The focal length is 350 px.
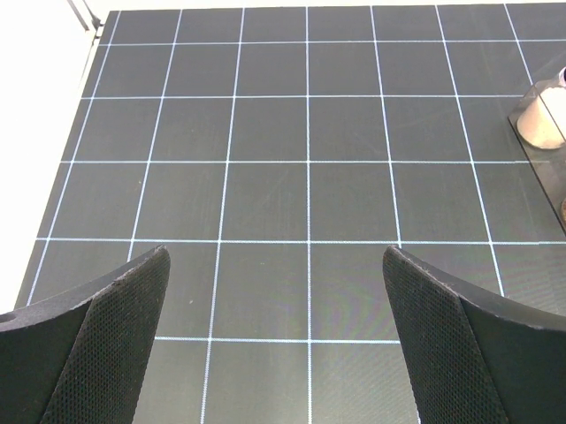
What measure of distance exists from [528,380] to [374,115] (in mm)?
446

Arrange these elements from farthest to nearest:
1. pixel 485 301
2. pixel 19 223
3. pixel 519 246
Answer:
pixel 19 223 > pixel 519 246 > pixel 485 301

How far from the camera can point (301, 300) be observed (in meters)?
0.374

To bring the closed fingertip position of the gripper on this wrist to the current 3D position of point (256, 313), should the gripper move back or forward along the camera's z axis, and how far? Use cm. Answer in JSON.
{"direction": "forward", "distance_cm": 22.0}

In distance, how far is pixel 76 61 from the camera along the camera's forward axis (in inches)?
22.19

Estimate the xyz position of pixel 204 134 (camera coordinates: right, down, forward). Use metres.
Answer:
(-0.106, -0.106, 0.466)

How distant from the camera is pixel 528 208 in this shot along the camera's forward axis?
41.0cm

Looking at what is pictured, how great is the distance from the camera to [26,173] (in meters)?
0.461

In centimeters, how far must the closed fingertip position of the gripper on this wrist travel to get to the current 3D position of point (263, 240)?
25.4

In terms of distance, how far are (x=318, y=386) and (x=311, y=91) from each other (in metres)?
0.375

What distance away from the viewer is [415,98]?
481 mm

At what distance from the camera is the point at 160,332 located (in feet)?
1.195

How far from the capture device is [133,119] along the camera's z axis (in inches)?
18.89

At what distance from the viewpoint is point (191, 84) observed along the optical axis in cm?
50.3

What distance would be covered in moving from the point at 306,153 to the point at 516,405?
15.65 inches

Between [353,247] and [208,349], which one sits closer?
[208,349]

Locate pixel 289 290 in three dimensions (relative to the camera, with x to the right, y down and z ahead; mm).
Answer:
(6, 83, 379)

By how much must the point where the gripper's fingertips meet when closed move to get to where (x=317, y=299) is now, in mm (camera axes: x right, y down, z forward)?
(39, 74, 225)

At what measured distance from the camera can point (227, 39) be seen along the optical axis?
53.8 centimetres

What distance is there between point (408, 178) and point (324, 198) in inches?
4.28

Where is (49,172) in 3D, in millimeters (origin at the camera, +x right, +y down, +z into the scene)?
(-307, -54, 449)

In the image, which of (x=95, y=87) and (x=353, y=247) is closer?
(x=353, y=247)

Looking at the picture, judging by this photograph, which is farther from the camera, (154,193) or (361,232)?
(154,193)

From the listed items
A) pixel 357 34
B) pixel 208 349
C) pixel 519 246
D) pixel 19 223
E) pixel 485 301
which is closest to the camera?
pixel 485 301

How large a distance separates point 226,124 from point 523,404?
1.478ft

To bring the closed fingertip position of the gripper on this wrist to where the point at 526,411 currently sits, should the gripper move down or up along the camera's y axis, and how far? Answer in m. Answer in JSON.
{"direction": "down", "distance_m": 0.021}

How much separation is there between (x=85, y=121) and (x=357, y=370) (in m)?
0.474
